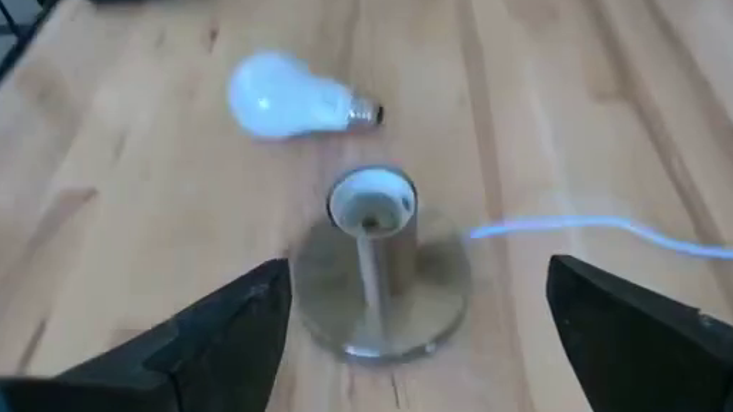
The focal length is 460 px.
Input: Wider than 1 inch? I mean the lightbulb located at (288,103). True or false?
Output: true
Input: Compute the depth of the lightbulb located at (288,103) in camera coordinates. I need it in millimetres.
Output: 312 millimetres
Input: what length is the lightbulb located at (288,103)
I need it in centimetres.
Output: 9.0 centimetres
